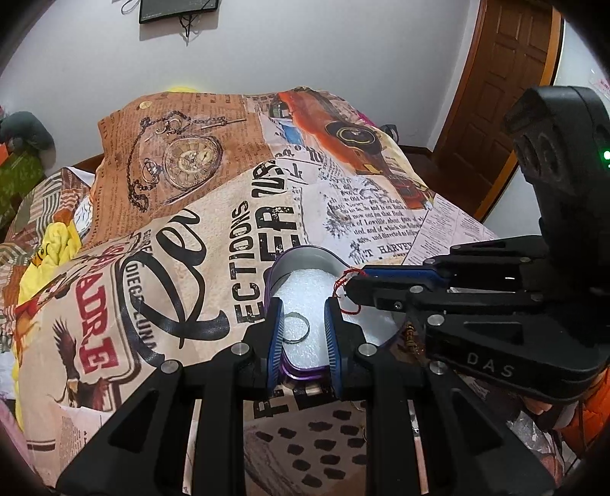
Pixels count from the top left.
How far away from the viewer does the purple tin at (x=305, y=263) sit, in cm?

18.2 centimetres

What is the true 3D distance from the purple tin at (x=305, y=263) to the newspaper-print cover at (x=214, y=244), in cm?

10.4 centimetres

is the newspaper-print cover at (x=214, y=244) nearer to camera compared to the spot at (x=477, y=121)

Yep

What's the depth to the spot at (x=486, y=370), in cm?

5.1 centimetres

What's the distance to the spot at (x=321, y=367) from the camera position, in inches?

4.4 inches

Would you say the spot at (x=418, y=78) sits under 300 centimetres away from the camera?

Yep

